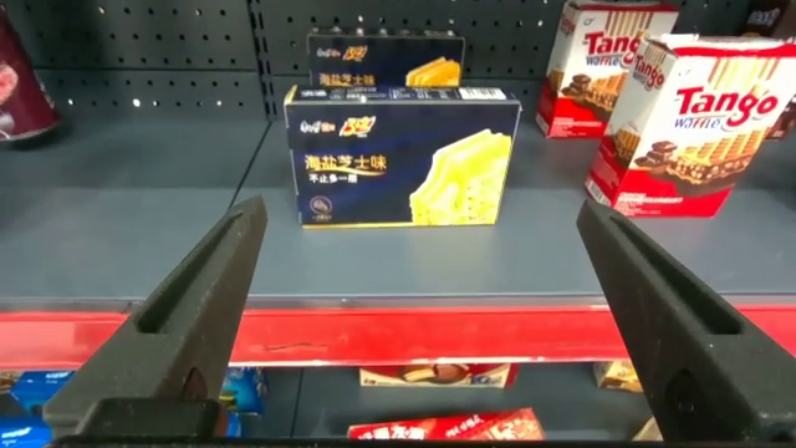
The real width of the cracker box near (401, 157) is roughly 4.1 inches.
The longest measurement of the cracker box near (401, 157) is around 6.1 inches.
